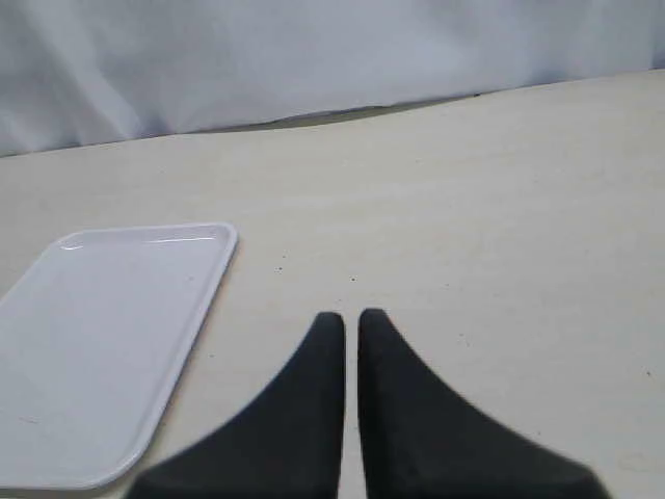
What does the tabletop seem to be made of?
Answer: Light-coloured wood
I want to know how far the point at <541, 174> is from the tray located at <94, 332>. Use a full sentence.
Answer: Measured in 3D, the distance from the point at <541, 174> to the tray located at <94, 332> is 0.433 meters.
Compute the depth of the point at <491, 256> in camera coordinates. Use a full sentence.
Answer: The z-distance from the camera to the point at <491, 256> is 0.420 meters.
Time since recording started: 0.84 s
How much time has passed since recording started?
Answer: 0.84 s
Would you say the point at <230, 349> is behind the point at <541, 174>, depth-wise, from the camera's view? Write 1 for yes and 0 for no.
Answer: 0
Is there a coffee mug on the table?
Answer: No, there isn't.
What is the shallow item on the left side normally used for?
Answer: It is normally used for holding or carrying things.
